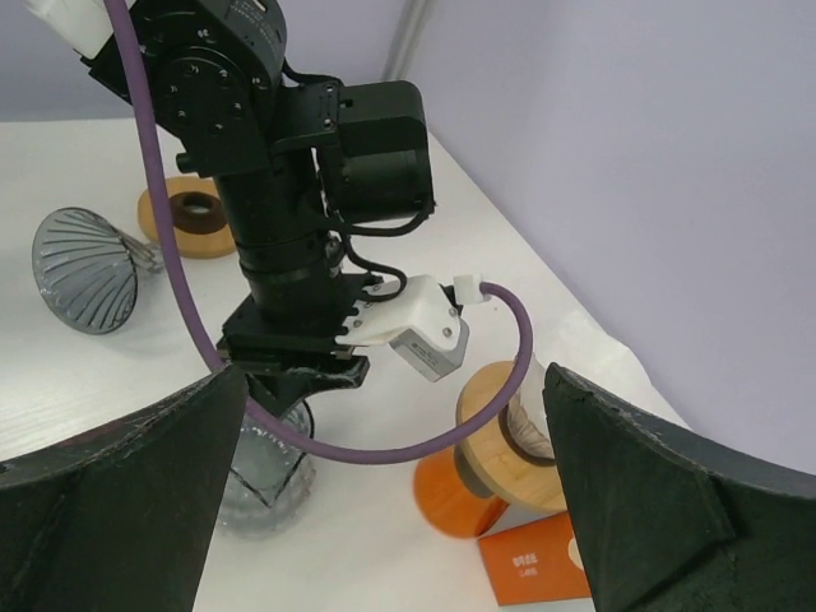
my fingertips and the dripper near <87, 270>: how far apart, in mm? Tell me briefly.
=> Close to 425 millimeters.
How far the fingers are from the holder near <491, 441>, in mm? Tell me briefly.
=> Approximately 228 millimeters.
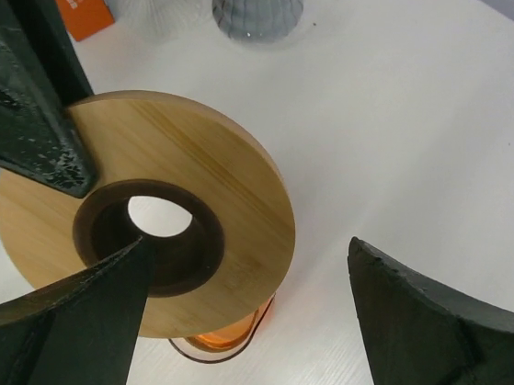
my fingertips and the orange box near <81, 3>: how far apart, in mm? Tell me briefly.
=> Close to 402 millimeters.
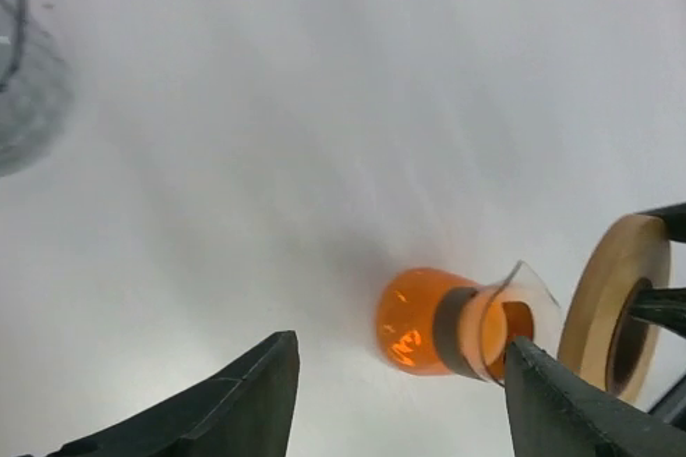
my fingertips and the dripper cone near <587, 311>: how far apart, in mm? Tell me briefly.
=> Close to 107 millimeters.
